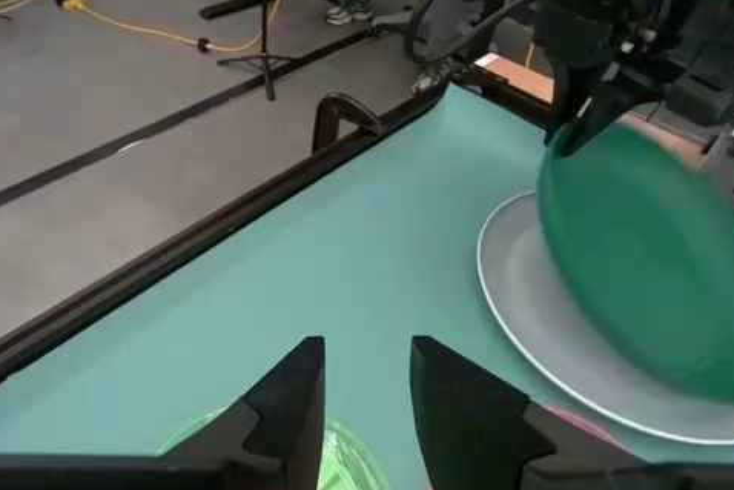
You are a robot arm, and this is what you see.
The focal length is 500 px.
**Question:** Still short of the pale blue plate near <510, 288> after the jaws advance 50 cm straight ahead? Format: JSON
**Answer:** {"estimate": false}

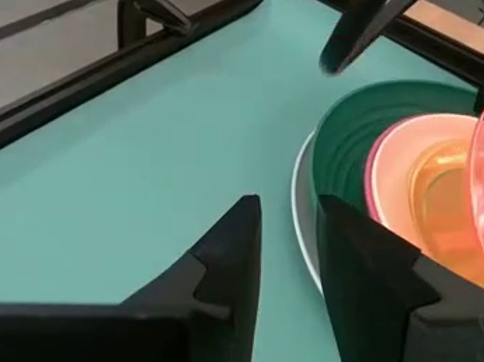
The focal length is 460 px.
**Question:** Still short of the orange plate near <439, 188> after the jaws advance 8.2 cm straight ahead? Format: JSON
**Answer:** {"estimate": true}

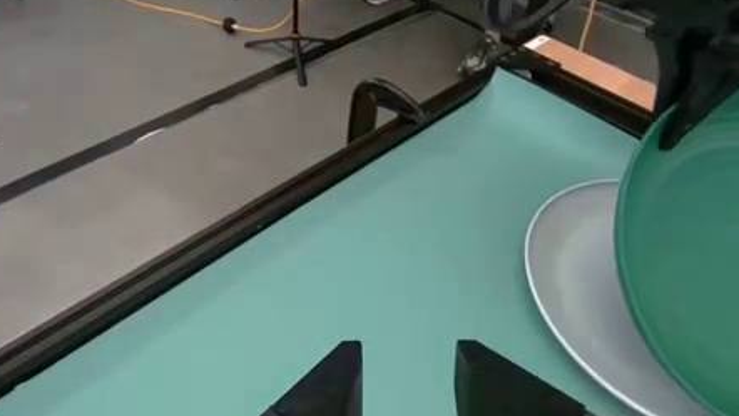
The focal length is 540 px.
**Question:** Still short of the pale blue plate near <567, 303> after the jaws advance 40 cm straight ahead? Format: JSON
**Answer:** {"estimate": false}

